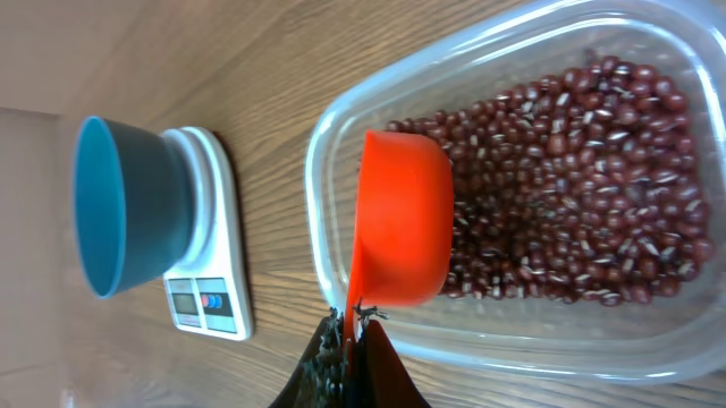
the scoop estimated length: 5.6 centimeters.
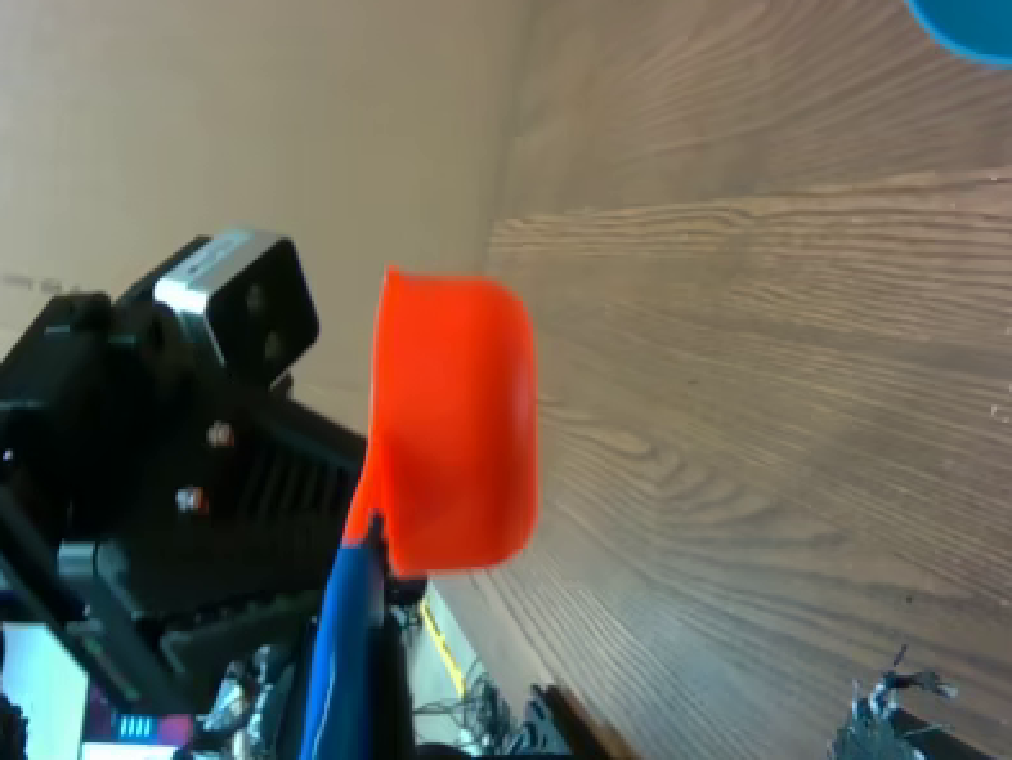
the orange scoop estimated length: 5.7 centimeters.
